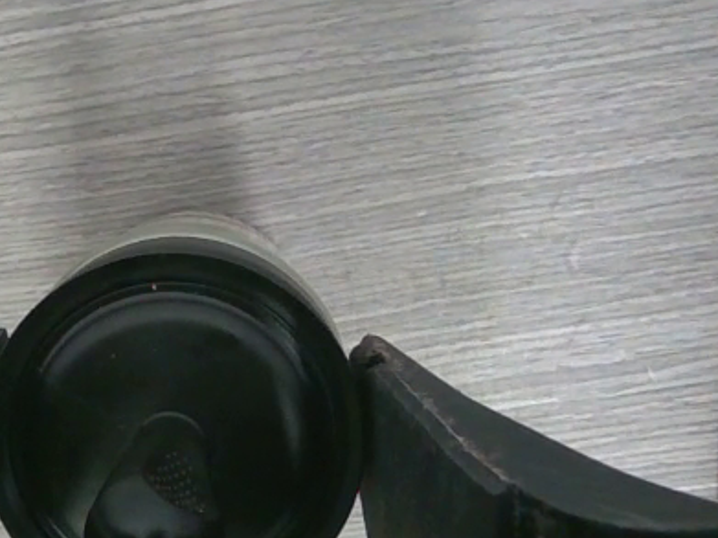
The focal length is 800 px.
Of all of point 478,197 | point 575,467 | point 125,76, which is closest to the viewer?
point 575,467

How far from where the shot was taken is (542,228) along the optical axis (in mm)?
242

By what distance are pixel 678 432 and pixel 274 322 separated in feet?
0.570

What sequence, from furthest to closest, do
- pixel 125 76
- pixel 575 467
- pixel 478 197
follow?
pixel 478 197, pixel 125 76, pixel 575 467

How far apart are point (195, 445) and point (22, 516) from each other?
0.034 m

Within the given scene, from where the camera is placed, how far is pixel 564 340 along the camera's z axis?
24.7cm

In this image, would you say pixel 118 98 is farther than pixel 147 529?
Yes

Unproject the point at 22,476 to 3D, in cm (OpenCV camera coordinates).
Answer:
(-5.2, 3.2, 11.6)

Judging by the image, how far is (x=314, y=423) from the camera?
124 millimetres

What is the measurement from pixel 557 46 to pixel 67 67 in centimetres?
13.8

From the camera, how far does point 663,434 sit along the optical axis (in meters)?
0.255

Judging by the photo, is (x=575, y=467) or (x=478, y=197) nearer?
(x=575, y=467)

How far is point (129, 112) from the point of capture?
8.61 inches

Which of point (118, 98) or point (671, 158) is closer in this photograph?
point (118, 98)

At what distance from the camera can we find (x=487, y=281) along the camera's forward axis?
24.1cm

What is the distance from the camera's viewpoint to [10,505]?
0.383 ft

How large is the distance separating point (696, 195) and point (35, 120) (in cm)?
18.9

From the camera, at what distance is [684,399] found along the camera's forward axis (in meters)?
0.255

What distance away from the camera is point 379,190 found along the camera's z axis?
0.233 meters

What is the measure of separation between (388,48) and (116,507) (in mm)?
166

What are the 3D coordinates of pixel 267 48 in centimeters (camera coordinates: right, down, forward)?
(-2.6, -6.2, 22.3)

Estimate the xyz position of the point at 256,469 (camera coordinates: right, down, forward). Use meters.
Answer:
(-0.016, 0.030, 0.120)

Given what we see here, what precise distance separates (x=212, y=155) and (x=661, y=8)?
5.15 inches
